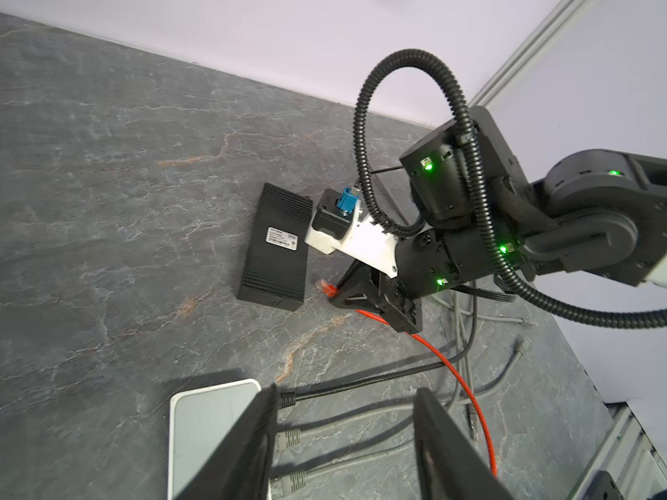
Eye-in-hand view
Prompt: how far away is the point at 530,483 from the camera in this shot
Response: about 14.5 inches

Prompt: Where along the depth axis is the point at 291,49, counting from the camera?
Response: about 19.3 inches

Prompt: What's the 3D distance the point at 533,76 to the point at 597,260?
Response: about 27.7 inches

